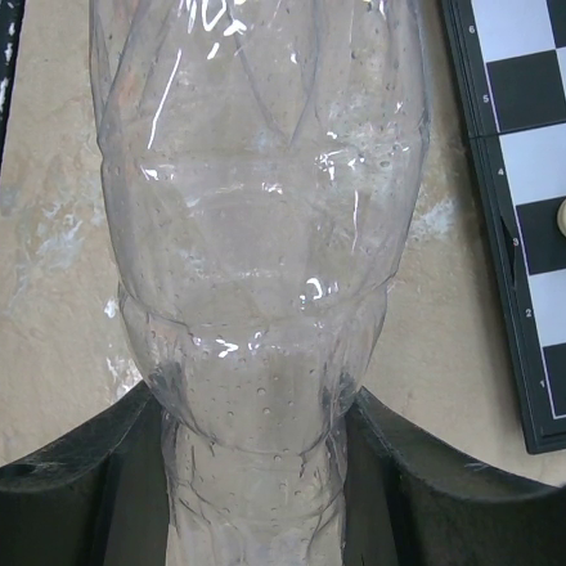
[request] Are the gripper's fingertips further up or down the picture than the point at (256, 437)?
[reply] up
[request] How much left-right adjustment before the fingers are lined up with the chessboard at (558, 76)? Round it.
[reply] 6 in to the right
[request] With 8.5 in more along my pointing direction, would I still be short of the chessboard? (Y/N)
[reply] N
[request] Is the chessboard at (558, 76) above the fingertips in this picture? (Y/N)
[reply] Y
